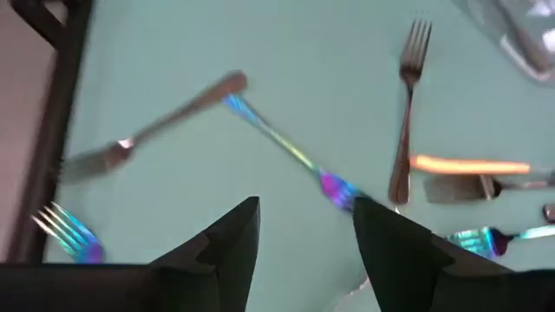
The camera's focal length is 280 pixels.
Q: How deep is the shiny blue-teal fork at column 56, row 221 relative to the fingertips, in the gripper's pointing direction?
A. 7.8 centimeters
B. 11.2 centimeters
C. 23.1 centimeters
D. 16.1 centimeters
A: B. 11.2 centimeters
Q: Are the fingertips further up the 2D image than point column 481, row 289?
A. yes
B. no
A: A. yes
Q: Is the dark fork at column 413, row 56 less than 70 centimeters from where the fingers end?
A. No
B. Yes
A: B. Yes
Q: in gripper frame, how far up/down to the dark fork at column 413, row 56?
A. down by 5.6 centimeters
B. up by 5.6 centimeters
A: B. up by 5.6 centimeters
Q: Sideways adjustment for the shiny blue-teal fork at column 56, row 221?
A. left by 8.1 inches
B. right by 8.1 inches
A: A. left by 8.1 inches
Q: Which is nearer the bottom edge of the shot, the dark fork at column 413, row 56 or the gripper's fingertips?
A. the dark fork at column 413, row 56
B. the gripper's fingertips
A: B. the gripper's fingertips
